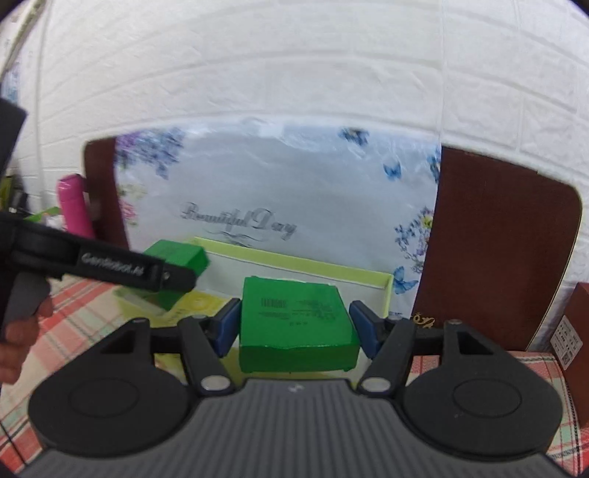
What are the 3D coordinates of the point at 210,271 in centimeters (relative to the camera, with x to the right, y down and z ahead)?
(-12.7, 5.0, 39.5)

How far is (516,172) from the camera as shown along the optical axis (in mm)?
215

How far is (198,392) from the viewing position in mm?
54

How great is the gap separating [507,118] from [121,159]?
55.8 centimetres

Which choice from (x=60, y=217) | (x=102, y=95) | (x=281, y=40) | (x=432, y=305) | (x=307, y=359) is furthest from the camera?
(x=60, y=217)

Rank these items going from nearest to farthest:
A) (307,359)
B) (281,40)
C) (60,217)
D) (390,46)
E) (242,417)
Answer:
1. (242,417)
2. (307,359)
3. (390,46)
4. (281,40)
5. (60,217)

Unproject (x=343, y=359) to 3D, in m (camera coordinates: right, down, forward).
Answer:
(0.022, 0.055, 0.113)

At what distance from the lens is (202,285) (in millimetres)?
408

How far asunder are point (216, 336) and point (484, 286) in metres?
0.31

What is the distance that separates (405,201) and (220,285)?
0.28m

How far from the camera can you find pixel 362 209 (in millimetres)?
289

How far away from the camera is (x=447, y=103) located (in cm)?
23.6

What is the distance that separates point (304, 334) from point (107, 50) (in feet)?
1.96

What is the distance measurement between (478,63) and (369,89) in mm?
136

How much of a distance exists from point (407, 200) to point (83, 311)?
0.49 metres

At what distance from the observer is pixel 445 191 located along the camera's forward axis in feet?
0.83

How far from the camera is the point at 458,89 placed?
224mm

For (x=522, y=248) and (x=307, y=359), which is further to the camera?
(x=522, y=248)

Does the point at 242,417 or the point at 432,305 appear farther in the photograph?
the point at 432,305

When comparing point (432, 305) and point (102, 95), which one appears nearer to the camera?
point (432, 305)

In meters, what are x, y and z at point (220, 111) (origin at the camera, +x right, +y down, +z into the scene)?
(-0.099, -0.167, 0.326)

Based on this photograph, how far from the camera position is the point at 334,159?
0.28 metres

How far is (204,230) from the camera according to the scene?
1.227 feet
